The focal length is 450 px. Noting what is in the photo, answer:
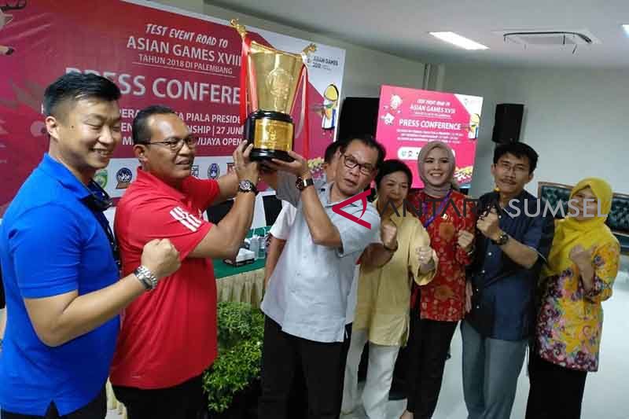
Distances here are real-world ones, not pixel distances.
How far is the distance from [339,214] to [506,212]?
0.80 meters

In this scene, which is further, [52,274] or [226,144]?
[226,144]

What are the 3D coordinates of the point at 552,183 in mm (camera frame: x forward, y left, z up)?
(6922, -3643, 397)

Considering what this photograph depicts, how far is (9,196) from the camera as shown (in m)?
2.59

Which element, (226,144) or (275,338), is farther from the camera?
(226,144)

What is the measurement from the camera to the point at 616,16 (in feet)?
10.9

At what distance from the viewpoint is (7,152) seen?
252 cm

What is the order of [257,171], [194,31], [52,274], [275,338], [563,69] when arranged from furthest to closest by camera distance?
[563,69]
[194,31]
[275,338]
[257,171]
[52,274]

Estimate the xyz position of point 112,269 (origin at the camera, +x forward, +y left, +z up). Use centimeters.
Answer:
(108, 48, -14)

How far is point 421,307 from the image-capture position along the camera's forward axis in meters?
2.12

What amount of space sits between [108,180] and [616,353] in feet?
13.4

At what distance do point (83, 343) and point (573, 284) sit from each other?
1809 millimetres

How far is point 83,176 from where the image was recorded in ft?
3.51

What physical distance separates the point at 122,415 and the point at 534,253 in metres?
2.15

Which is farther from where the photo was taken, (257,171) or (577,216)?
(577,216)

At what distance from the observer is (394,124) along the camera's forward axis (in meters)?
5.34

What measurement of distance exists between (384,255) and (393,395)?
4.04ft

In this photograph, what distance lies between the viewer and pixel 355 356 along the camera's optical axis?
89.0 inches

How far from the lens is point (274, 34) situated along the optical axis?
3.94 metres

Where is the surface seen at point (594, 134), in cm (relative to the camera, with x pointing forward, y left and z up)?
(664, -412, 111)

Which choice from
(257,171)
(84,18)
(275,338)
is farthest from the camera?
(84,18)

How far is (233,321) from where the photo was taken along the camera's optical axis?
2174mm

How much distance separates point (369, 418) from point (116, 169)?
7.23ft
